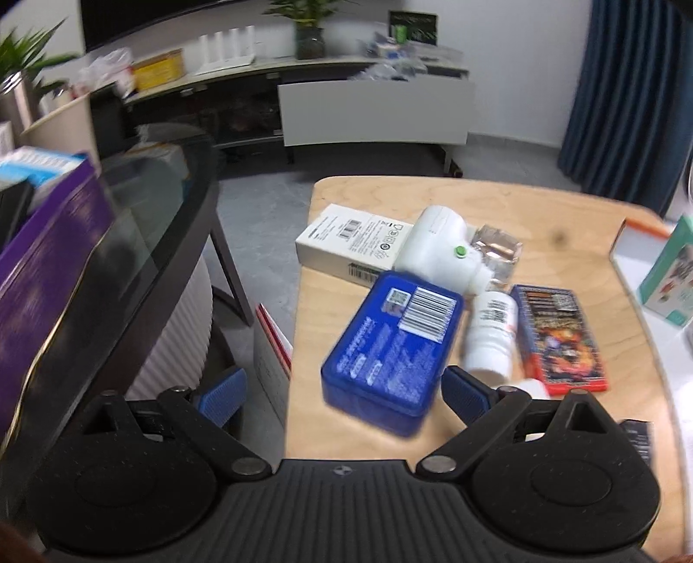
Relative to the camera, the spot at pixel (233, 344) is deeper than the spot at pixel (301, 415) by 47 centimeters.
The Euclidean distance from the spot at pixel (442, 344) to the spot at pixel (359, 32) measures 139 centimeters.
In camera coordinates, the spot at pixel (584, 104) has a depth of 100 centimeters.
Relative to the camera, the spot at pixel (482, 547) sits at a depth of 4 centimeters.
